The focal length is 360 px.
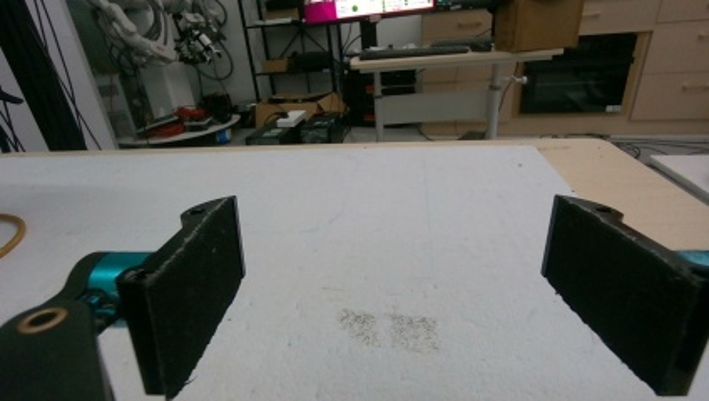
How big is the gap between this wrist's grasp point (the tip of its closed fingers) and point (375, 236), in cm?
15.5

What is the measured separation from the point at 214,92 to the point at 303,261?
3485 mm

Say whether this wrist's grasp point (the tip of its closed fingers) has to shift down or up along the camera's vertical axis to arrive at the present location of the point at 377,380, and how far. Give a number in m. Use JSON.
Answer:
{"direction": "down", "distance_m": 0.073}

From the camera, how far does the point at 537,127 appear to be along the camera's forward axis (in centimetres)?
247.8

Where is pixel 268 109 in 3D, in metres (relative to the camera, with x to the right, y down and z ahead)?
(-0.621, -0.654, 2.629)

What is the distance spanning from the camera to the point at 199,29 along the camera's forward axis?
109.44 inches

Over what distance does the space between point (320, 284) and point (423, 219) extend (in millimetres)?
103

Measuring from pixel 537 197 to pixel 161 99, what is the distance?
301.2 centimetres

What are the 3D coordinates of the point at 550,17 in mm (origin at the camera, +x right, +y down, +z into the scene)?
(692, -642, 1269)

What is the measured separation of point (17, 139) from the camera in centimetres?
114.0

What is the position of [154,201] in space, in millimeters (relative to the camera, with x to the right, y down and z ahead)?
(-195, 2, 353)

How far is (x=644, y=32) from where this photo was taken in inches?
81.79

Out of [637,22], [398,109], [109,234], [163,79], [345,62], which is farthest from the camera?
[345,62]

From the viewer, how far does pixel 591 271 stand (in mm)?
84

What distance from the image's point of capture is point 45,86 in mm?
1191

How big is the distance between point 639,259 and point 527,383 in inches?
4.20

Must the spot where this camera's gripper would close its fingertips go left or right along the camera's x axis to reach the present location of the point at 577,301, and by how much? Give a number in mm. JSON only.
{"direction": "right", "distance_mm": 46}

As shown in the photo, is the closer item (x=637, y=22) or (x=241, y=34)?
(x=637, y=22)

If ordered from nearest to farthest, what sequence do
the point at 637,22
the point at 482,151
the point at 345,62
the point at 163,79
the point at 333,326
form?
the point at 333,326, the point at 482,151, the point at 637,22, the point at 163,79, the point at 345,62

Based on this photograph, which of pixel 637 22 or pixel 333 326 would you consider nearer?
pixel 333 326

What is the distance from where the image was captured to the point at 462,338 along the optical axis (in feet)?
0.577

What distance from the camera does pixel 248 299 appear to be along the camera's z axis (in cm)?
21.3

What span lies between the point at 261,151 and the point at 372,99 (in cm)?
244.8

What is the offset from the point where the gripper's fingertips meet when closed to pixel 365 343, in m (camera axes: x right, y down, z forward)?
(-0.003, 0.064, 0.065)

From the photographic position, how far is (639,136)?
229.0 cm

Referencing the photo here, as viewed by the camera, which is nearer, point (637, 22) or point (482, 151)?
point (482, 151)

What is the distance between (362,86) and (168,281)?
2857 mm
